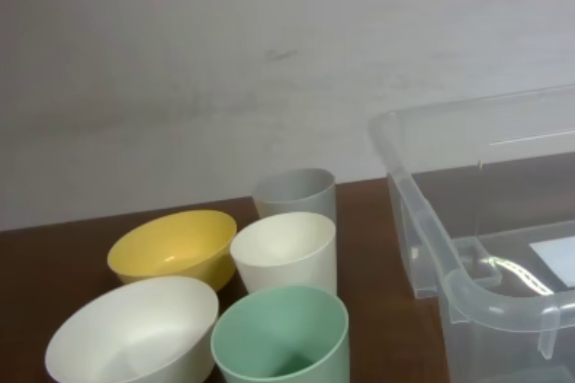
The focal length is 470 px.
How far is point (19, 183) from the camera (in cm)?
59.2
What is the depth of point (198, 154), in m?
0.588
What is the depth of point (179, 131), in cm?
57.2
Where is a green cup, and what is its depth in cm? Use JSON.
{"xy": [280, 340], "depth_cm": 29.5}
